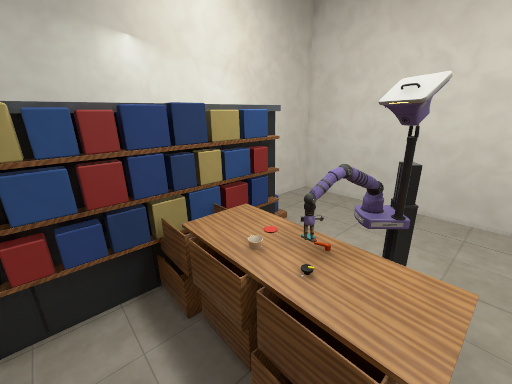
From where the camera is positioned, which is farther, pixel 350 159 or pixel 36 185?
pixel 350 159

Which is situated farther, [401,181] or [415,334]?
[401,181]

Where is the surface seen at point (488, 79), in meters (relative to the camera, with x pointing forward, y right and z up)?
(3.058, 2.950, 1.427)

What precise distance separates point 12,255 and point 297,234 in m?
1.854

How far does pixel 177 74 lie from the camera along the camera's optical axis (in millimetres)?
3188

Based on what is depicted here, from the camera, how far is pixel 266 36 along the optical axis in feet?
13.126

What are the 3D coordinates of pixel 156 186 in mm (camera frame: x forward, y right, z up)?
(2040, -842, 47)

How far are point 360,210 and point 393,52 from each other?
3.305 metres

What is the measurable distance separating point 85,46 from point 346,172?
2905 millimetres

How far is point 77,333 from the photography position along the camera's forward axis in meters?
1.898

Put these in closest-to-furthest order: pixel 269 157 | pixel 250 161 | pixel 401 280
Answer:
pixel 401 280, pixel 250 161, pixel 269 157

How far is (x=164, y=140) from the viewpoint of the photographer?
6.564ft

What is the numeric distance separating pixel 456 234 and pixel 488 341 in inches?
75.83

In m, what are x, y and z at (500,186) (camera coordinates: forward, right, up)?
(3.187, 3.233, 0.073)

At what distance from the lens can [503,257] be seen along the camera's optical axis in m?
2.768

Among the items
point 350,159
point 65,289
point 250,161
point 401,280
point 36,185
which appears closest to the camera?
point 401,280

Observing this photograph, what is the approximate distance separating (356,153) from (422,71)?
5.095 ft

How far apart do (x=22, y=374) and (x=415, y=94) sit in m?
3.011

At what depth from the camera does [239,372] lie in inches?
62.50

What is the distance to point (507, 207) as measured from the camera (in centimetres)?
318.0

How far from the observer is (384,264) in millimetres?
1370

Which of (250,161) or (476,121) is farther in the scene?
(476,121)

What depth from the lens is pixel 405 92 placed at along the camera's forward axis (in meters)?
1.410
